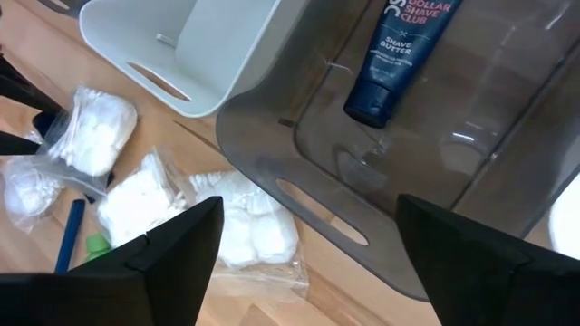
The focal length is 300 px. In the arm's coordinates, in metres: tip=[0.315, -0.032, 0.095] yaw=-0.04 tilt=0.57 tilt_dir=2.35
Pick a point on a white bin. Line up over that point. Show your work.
White bin: pixel (228, 34)
Going straight down, the gripper lands at: (369, 191)
Error right in the image ~ -0.114 m
Error up in the image ~ 0.128 m
Image right, in the arm's axes = (cos(yaw), sin(yaw)) = (cos(-0.04), sin(-0.04)) = (0.999, -0.040)
Image up, in the arm's axes = (-sin(yaw), cos(yaw)) = (0.040, 0.999)
Move = error right * image right + error up * image up = -0.114 * (0.999, -0.040) + 0.128 * (0.040, 0.999) = (-0.109, 0.132) m
New position = tip + move = (0.315, -0.032) + (-0.109, 0.132) = (0.206, 0.100) m
Length of the move = sqrt((-0.109)**2 + 0.132**2) = 0.171 m
Lined up before the move (within 0.02 m)? 0.171 >= 0.02, so no
